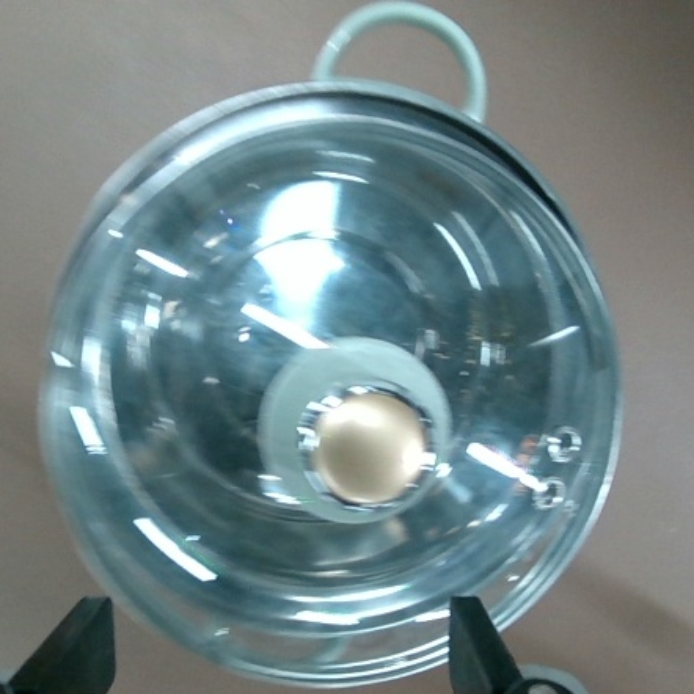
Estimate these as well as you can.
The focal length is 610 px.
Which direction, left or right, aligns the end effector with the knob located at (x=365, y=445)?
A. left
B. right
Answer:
B
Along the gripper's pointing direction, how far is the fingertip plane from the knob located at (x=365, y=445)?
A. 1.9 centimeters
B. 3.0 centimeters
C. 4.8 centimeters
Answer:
B
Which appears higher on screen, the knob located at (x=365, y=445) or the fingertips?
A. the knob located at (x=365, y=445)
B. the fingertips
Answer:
A
